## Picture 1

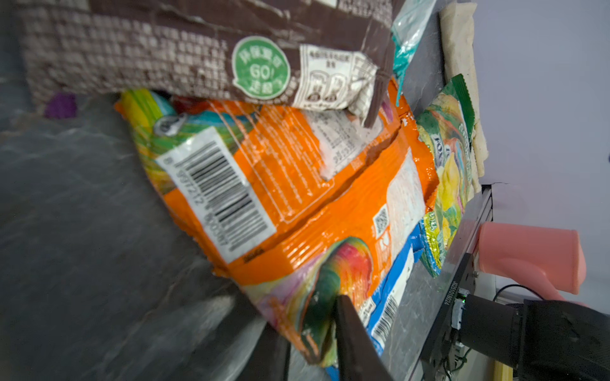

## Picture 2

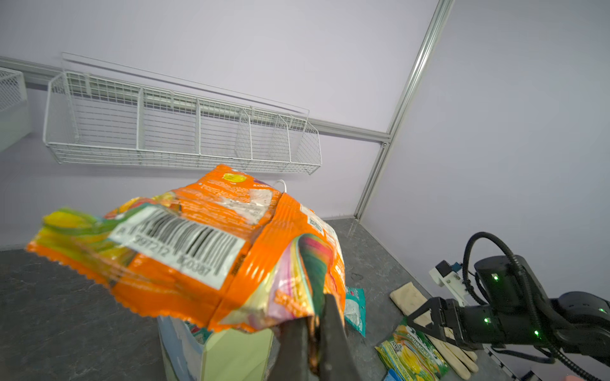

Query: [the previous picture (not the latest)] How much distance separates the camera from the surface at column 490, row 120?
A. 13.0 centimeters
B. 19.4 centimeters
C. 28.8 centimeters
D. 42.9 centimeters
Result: D
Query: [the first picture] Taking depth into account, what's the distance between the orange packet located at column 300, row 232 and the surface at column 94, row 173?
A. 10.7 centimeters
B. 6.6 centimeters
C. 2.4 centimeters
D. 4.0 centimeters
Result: B
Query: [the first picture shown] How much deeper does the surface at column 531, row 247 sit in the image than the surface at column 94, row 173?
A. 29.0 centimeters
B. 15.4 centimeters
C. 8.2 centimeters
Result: A
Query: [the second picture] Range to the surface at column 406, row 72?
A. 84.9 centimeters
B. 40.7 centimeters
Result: A
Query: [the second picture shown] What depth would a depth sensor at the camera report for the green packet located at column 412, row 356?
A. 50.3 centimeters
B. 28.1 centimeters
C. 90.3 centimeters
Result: A
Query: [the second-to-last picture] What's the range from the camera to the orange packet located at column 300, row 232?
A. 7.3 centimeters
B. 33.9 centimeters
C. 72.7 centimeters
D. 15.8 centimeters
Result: A
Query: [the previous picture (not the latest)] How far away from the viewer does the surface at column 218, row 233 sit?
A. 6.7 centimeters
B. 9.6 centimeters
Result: A
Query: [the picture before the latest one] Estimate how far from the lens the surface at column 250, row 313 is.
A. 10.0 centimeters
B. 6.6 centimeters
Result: A
